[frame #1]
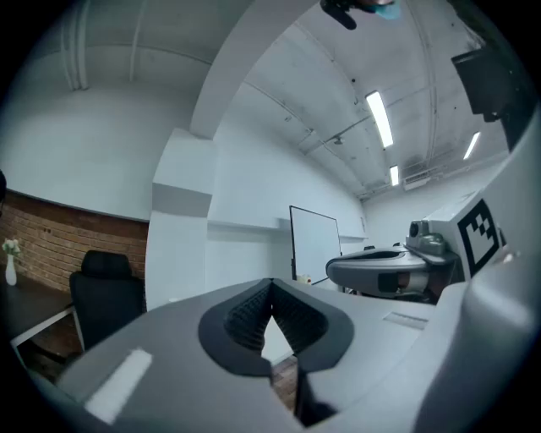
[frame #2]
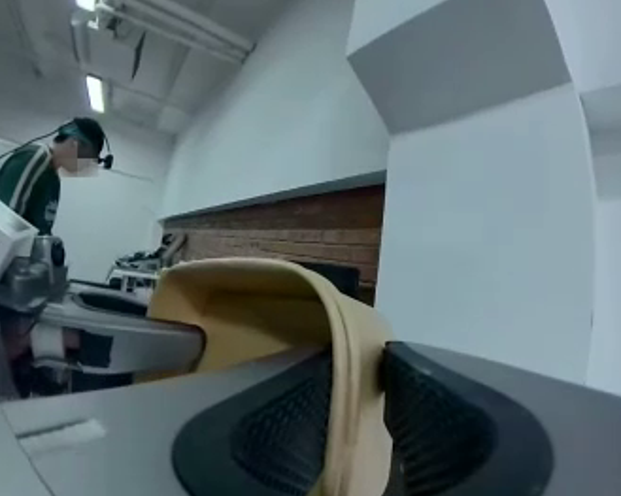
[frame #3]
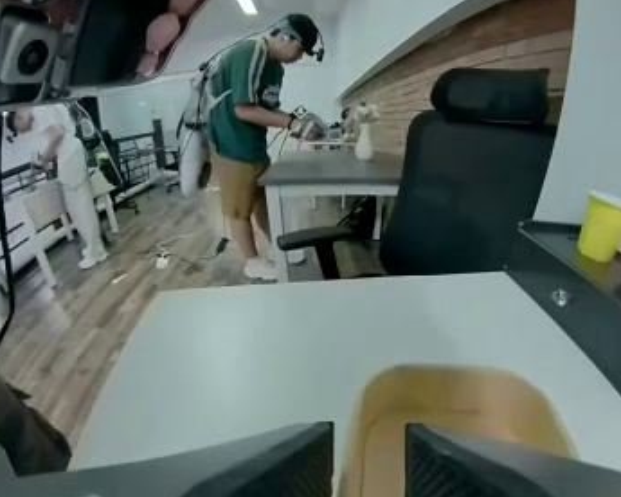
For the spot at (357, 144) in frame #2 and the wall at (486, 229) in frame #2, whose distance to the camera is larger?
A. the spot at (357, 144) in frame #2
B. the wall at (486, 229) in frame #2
A
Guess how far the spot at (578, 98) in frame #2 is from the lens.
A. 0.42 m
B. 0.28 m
B
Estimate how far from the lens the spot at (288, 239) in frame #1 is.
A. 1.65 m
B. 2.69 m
A
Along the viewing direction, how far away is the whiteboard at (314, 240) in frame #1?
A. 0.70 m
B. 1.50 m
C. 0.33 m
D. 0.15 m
B
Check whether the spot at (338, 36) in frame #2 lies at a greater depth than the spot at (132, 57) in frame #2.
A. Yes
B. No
B
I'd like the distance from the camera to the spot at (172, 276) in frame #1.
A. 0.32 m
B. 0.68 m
B
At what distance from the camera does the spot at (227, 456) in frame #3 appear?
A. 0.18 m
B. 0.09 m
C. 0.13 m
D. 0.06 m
D
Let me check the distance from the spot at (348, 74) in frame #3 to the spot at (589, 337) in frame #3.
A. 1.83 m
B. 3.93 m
B
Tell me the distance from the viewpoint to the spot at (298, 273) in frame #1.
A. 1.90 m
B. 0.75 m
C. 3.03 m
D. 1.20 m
D
